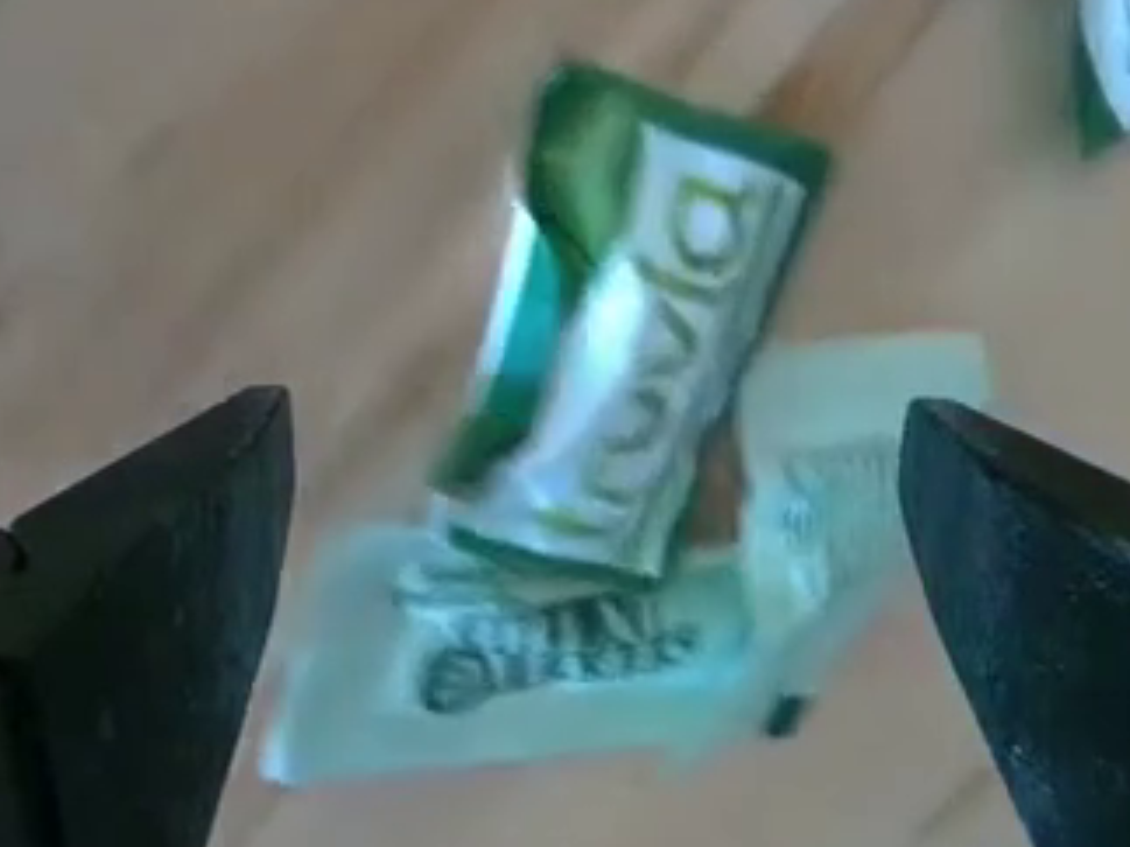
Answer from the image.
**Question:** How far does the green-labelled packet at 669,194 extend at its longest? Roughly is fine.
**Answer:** 5 centimetres

